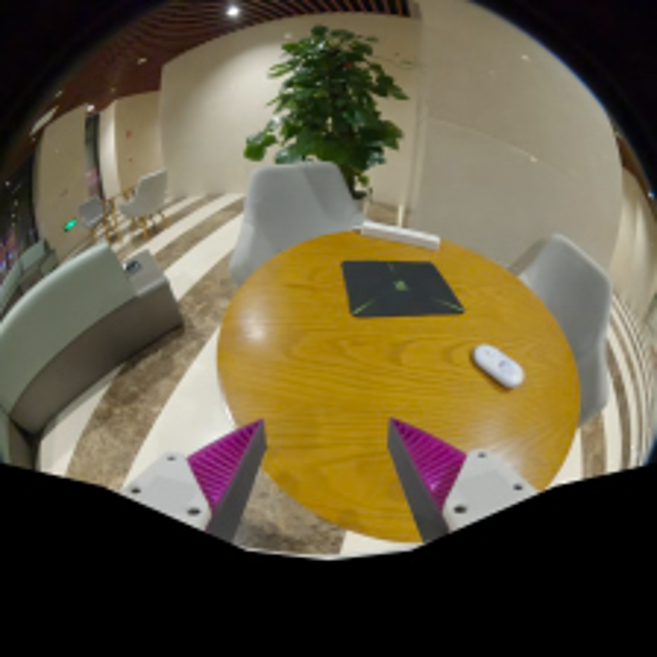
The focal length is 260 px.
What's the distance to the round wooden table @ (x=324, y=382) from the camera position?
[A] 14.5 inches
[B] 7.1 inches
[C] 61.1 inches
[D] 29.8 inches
[A]
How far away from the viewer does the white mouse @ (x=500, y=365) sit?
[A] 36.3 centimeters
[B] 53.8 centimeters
[A]
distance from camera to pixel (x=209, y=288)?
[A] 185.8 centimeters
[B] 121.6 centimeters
[A]
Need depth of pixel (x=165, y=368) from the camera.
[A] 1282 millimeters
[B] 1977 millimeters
[A]
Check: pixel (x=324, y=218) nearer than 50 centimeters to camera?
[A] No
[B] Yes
[A]
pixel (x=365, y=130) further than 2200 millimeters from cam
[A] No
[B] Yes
[A]
